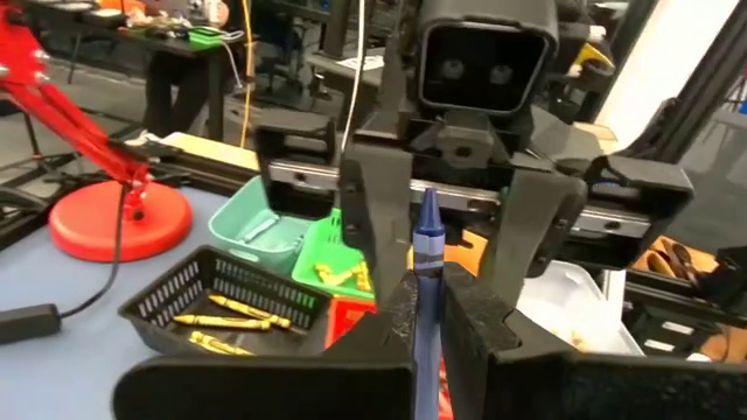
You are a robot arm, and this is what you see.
Prompt: Give me the direct distance from the black basket near (211, 273) to the yellow crayon near (222, 301).
Response: The distance is about 33 millimetres.

Prompt: For my lab report, what is the width of the black basket near (211, 273)?
Response: Approximately 89 millimetres.

Prompt: Along whichever side is longest, how long is the black basket near (211, 273)?
Response: Looks like 176 millimetres.

Prompt: From the camera, how far is the black basket near (211, 273)?
Response: The black basket near (211, 273) sits about 405 millimetres away.

Prompt: Range to the yellow crayon near (222, 301)?
Response: About 398 millimetres from the camera.

